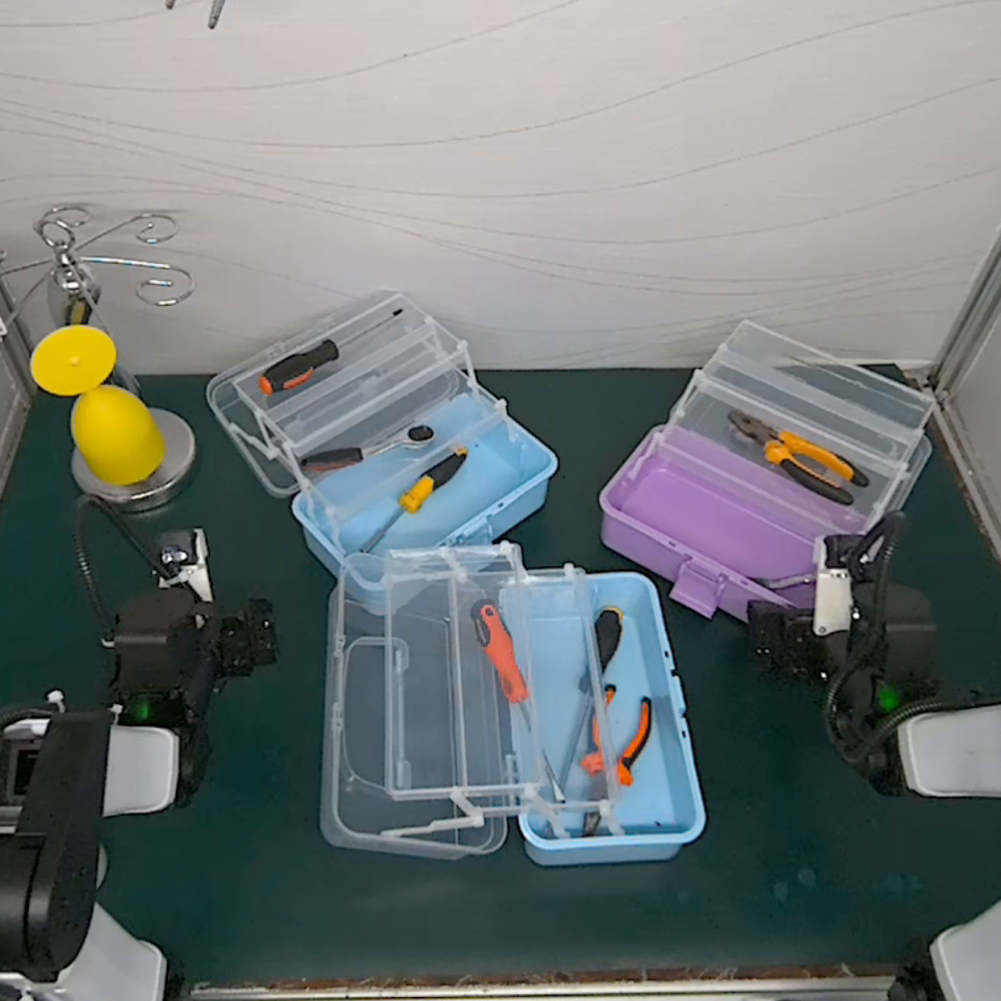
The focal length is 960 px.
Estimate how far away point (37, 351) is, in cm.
87.1
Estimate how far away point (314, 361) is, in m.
1.054
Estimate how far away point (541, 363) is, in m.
1.214
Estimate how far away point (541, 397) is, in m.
1.081
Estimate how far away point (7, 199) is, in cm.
104.9
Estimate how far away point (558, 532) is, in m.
1.084
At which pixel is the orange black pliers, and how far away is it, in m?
(808, 464), 1.058 m
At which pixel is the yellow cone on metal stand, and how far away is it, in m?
(128, 453), 0.971 m
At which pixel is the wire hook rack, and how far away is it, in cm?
(66, 266), 91.7 cm
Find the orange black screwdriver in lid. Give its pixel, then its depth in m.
(294, 372), 1.035 m
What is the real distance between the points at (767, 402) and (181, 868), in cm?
77.0
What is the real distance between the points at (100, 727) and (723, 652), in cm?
68.3
